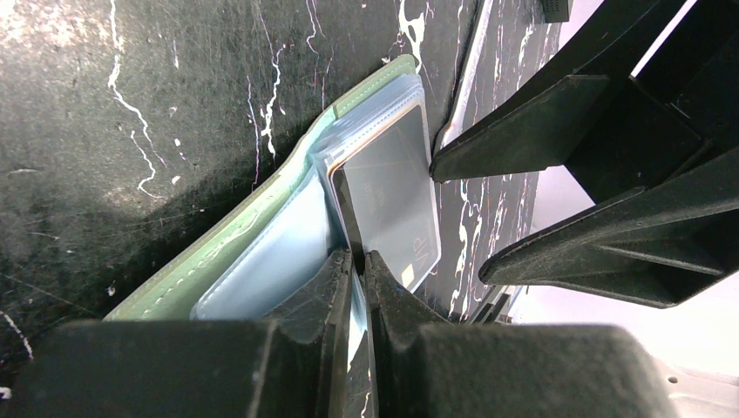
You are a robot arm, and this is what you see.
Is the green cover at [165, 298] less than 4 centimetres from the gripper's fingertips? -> No.
